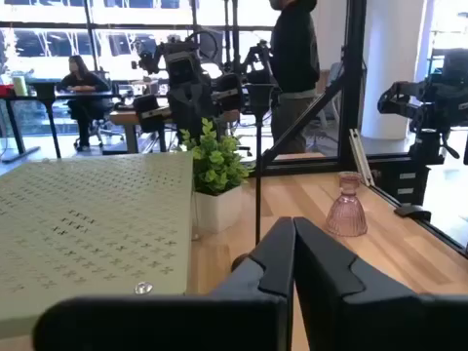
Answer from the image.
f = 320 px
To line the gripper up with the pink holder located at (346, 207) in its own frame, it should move 12.1 centimetres to the right and 16.3 centimetres down.
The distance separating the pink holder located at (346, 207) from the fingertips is 42.4 centimetres.
